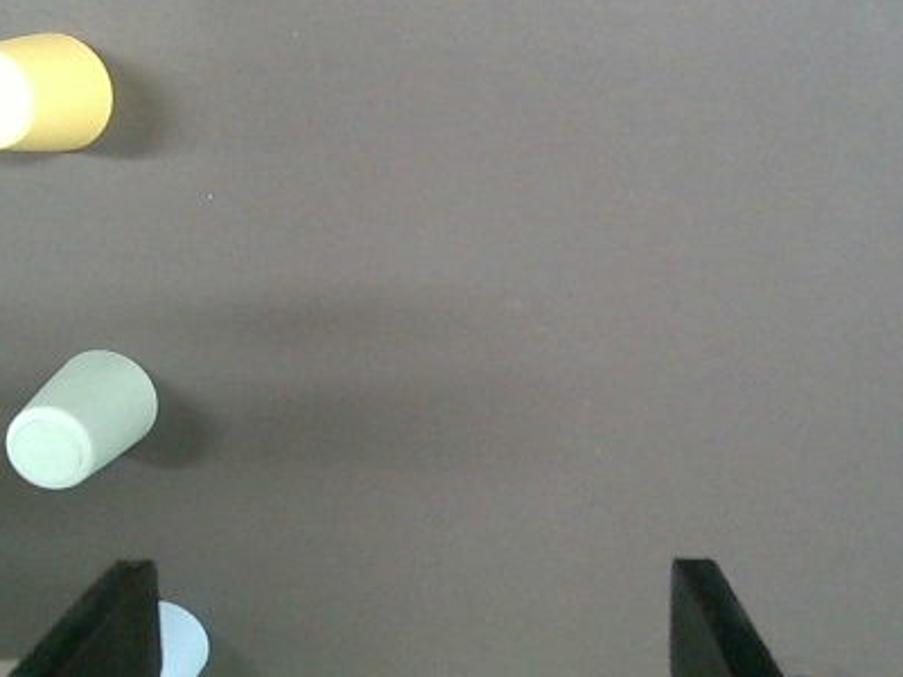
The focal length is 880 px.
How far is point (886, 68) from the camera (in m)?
0.544
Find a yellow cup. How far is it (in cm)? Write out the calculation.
Pixel: (30, 93)
Endpoints: (24, 37), (24, 150)
Size in the image = 150 − 37 = 113 px
Physical size ≈ 6.8 cm
Depth = focal length × physical size ÷ size in the image = 880 × 6.8 ÷ 113 = 53.0 cm
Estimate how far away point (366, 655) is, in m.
0.671
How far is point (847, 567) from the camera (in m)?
0.636
